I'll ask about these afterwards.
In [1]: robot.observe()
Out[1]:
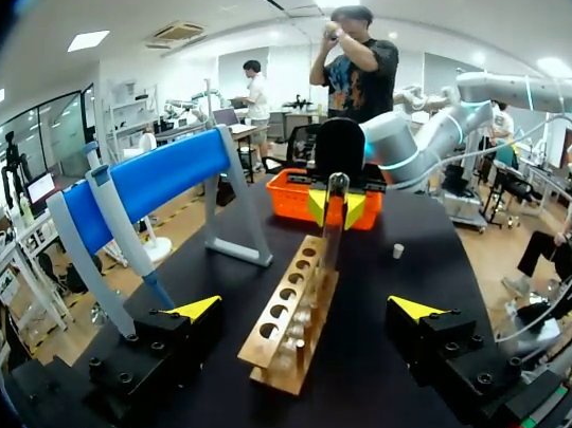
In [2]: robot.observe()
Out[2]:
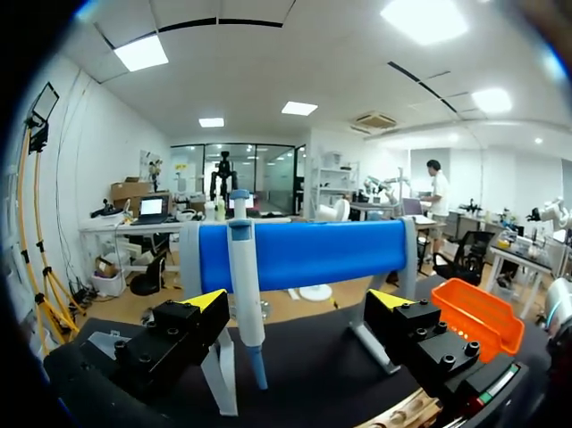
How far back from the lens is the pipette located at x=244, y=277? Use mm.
It's roughly 150 millimetres from the lens.

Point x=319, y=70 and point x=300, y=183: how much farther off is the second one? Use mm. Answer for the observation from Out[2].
By about 4070 millimetres.

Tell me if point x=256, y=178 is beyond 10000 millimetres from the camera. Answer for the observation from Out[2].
no

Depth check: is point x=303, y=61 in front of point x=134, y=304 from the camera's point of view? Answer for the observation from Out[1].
no

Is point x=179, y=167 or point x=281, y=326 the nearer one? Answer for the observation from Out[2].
Going with point x=281, y=326.

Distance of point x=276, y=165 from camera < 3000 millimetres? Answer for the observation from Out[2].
no

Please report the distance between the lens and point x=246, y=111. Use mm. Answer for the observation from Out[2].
Point x=246, y=111 sits about 3456 millimetres away.

